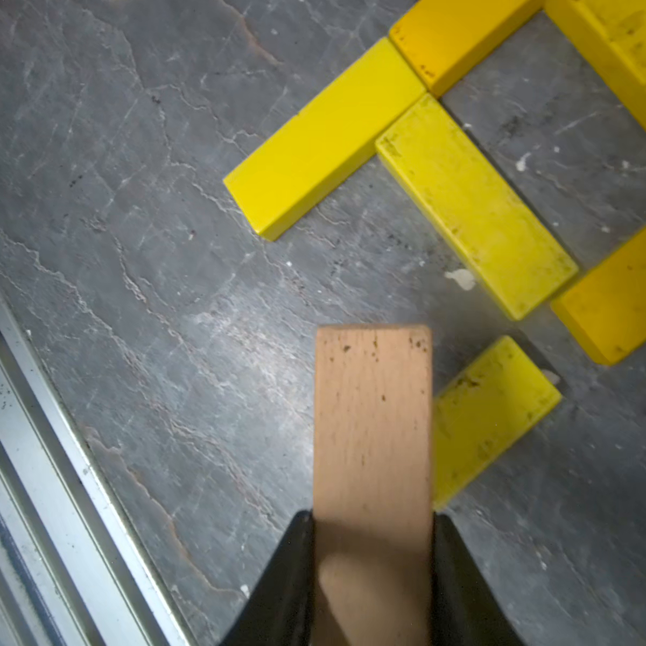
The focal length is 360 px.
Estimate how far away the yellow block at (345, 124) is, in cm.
14.3
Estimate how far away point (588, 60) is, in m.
0.145
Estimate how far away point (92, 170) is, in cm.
18.3
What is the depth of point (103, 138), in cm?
18.2
